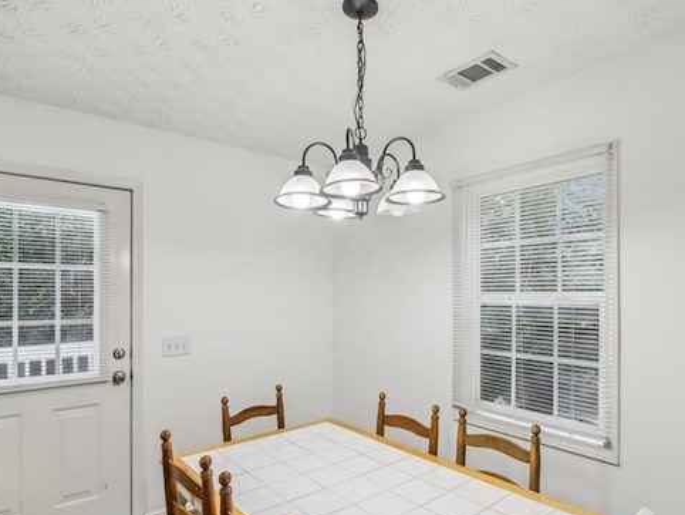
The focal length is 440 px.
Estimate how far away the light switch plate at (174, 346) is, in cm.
282.2
